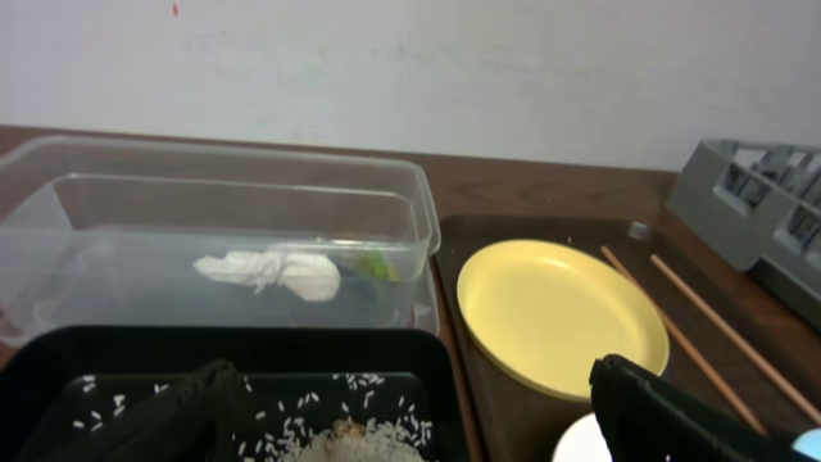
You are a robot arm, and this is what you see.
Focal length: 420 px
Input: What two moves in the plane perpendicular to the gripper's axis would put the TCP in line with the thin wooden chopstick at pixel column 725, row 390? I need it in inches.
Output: Right: 10.0 inches, down: 7.6 inches.
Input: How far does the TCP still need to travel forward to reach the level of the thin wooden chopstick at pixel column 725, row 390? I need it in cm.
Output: About 17.5 centimeters.
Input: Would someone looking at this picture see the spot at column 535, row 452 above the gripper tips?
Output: No.
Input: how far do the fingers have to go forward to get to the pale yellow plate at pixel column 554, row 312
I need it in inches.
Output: About 9.7 inches.
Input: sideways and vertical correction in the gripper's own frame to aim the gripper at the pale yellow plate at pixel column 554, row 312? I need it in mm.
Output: Right: 132 millimeters, down: 167 millimeters.
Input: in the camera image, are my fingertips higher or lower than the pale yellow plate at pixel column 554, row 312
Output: Lower.
